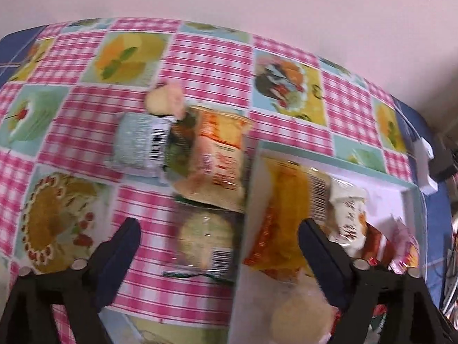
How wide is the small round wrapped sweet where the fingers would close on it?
0.044 m.
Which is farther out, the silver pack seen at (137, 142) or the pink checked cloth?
The pink checked cloth.
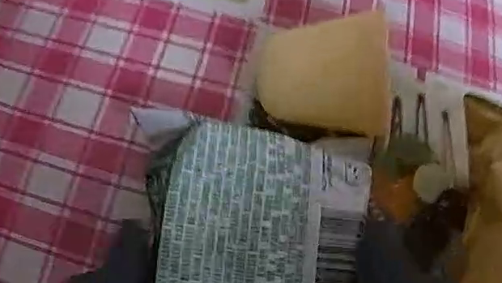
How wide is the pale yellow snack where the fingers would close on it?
0.037 m.
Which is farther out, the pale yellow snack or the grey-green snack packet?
The pale yellow snack.
